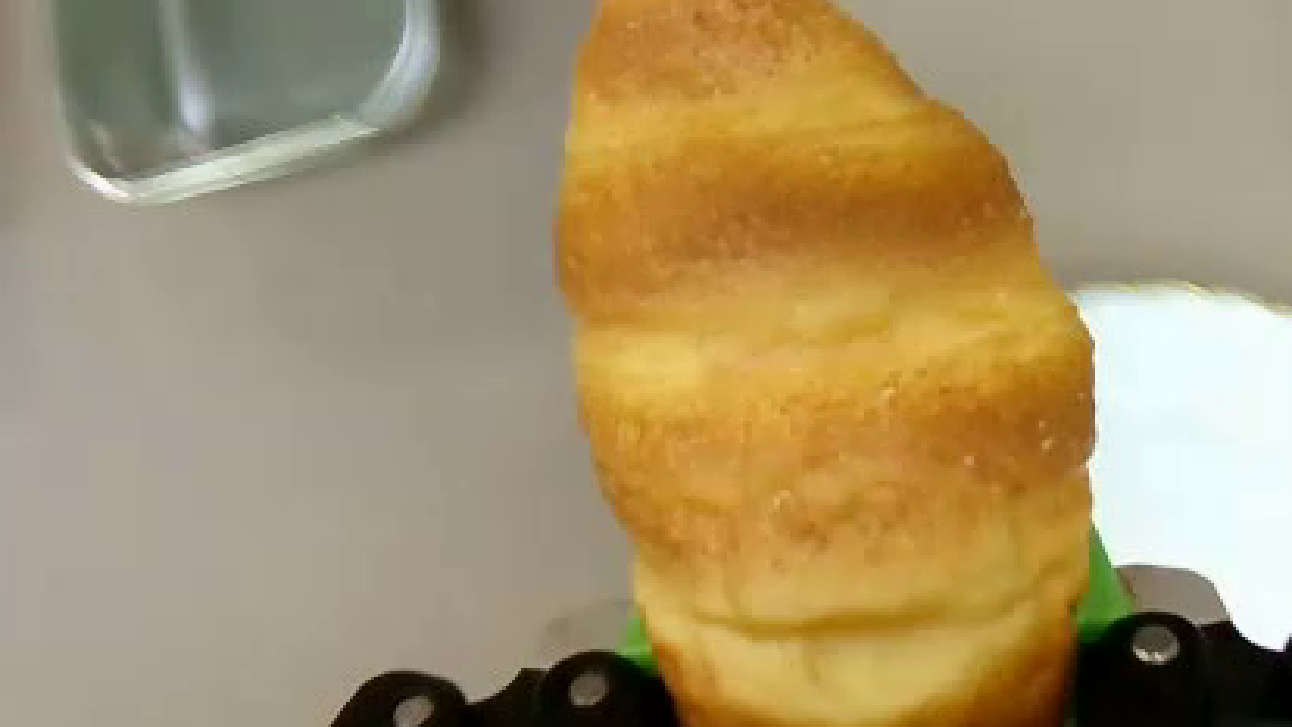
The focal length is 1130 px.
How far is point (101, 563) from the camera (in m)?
0.348
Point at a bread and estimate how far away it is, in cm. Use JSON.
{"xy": [834, 363], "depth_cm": 10.5}
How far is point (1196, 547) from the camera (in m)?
0.296
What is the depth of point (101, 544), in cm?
34.8
